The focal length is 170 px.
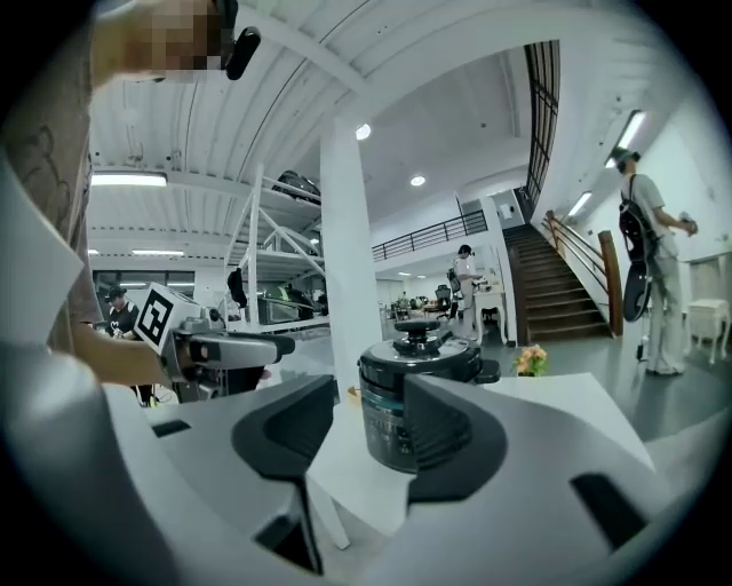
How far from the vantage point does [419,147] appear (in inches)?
173.02

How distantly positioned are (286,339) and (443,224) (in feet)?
23.910

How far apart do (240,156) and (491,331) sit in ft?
15.309

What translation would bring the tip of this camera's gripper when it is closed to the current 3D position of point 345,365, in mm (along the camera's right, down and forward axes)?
(-116, 410, 877)

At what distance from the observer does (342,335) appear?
0.993 m

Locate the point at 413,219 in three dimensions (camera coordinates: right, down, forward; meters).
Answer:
(2.055, -3.043, 7.063)

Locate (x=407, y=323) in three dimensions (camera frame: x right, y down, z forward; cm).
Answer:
(8.1, 6.8, 32.9)

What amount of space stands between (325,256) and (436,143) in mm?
5941

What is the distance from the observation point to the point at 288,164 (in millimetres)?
1628

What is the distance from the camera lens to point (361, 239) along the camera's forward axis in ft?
3.637

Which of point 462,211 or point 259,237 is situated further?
point 462,211

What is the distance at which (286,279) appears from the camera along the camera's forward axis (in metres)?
1.761

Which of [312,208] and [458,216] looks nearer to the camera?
[312,208]

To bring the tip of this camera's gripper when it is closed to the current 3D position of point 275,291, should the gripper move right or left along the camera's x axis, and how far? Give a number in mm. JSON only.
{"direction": "left", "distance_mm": 542}

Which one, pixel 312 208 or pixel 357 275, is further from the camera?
pixel 312 208

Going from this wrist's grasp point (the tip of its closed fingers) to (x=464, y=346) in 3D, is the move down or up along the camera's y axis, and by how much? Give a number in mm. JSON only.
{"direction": "down", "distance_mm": 49}

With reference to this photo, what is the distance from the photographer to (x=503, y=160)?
430.4 cm

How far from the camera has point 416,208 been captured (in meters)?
6.969

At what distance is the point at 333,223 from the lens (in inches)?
41.73

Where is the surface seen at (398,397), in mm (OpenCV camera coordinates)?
(47, 159, 224)

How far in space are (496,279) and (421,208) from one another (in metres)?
5.597

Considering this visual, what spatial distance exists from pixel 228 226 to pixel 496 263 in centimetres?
503.7

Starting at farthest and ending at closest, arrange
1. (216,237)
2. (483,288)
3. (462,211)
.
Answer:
(462,211), (216,237), (483,288)

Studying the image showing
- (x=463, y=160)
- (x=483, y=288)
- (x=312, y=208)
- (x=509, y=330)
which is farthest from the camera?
(x=463, y=160)

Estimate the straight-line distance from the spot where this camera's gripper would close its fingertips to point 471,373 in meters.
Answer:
0.219

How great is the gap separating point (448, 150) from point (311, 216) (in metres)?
6.014

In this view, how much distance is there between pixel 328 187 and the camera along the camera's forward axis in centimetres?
109.6
